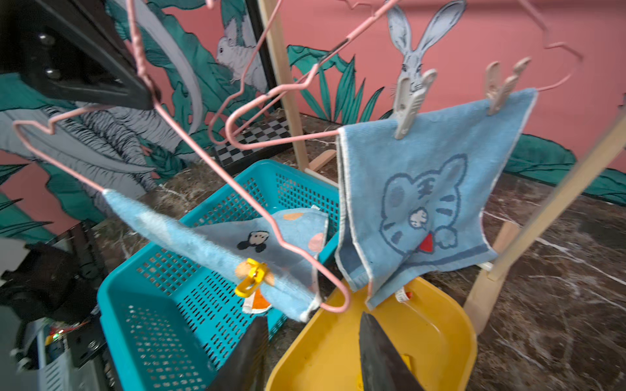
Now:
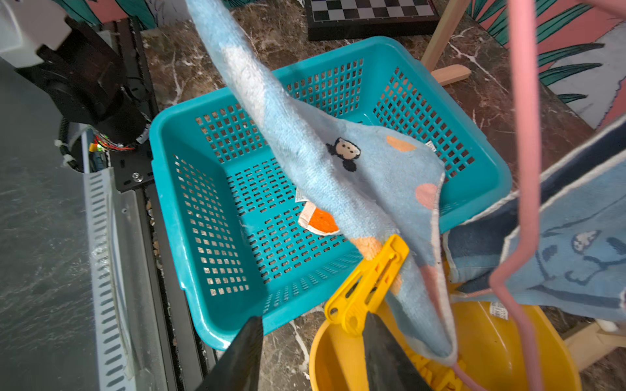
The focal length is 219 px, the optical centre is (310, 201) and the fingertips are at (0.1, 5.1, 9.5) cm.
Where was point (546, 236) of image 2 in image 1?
[387, 228]
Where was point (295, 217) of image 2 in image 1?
[241, 308]
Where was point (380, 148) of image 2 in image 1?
[280, 224]
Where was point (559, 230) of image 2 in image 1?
[388, 220]
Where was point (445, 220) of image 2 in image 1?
[324, 251]
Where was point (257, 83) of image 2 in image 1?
[161, 225]
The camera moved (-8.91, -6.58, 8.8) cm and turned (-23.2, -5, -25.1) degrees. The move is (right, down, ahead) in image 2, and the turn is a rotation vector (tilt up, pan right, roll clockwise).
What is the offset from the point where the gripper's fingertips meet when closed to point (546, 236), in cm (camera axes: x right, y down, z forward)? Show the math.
In image 1: (387, 228)
Lens distortion: small
With the camera's turn undone = (387, 228) rotated by (23.2, 5, 25.1) degrees = (409, 176)
Parallax in x = 409 - 546 = -137 px
Pixels from centre = 409 - 310 = 99 px
Depth = (focal length * move right - pixels from centre * move ahead) / parallax = (219 * (-8.91) - 99 * 8.8) / (-137) = (-1951.29 - 871.2) / (-137) = -2822.49 / (-137) = 20.6 cm
Right of the camera ~ 22.4 cm
Down from the camera ~ 3.0 cm
From the fingertips = (right, down, depth) - fingertips = (22.4, 3.0, 20.6) - (0.1, 5.1, 9.5) = (22.3, -2.1, 11.1) cm
Would the fingertips close on that exact spot? no
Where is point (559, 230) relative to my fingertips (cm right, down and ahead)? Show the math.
In image 1: (388, 220)
Lens distortion: small
With the camera's turn undone = (388, 220) rotated by (23.2, 5, 25.1) degrees = (415, 169)
Parallax in x = 415 - 559 = -144 px
Pixels from centre = 415 - 310 = 105 px
Depth = (focal length * move right - pixels from centre * move ahead) / parallax = (219 * (-8.91) - 105 * 8.8) / (-144) = (-1951.29 - 924) / (-144) = -2875.29 / (-144) = 20.0 cm
Right of the camera ~ 22.9 cm
Down from the camera ~ 2.4 cm
From the fingertips = (right, down, depth) - fingertips = (22.9, 2.4, 20.0) - (0.1, 5.1, 9.5) = (22.8, -2.7, 10.5) cm
Would the fingertips close on that exact spot? no
